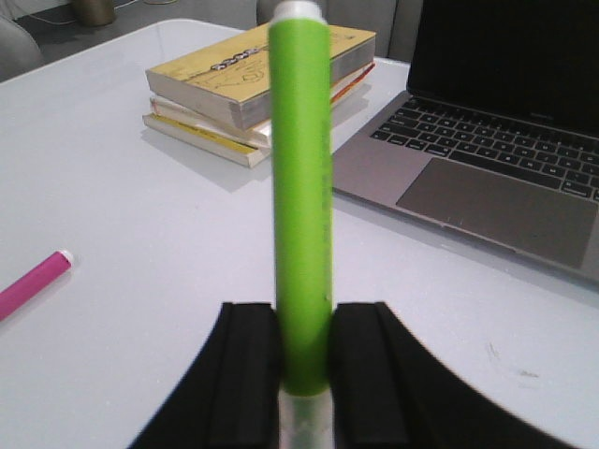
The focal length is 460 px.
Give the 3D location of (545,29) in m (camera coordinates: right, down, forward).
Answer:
(0.236, -0.175, 0.442)

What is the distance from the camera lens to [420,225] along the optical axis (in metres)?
0.37

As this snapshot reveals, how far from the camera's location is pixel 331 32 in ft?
1.74

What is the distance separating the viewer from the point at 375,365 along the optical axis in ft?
0.30

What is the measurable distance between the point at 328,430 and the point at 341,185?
297 mm

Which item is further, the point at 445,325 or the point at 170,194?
the point at 170,194

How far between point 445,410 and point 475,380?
0.22 m

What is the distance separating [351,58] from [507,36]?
15.5 cm

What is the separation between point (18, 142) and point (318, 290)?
1.646 ft

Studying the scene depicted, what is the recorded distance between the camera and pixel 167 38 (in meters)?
0.72

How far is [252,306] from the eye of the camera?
0.11 m

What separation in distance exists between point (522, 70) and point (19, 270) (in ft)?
1.60

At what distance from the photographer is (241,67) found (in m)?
0.47

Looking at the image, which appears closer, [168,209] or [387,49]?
[168,209]

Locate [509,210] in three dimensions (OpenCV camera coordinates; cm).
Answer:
(17.0, -0.3, 37.0)

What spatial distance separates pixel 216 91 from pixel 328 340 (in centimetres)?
35.2

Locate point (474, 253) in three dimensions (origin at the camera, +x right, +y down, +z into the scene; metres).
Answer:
(0.132, 0.030, 0.345)

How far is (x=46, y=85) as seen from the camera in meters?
0.60

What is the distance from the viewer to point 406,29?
882 millimetres

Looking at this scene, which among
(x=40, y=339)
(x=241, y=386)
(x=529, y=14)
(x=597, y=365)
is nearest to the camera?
(x=241, y=386)

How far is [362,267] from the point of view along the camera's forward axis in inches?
13.35

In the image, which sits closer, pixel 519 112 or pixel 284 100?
pixel 284 100

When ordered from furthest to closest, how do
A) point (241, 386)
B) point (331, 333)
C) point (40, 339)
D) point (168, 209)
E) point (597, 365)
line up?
point (168, 209) → point (40, 339) → point (597, 365) → point (331, 333) → point (241, 386)
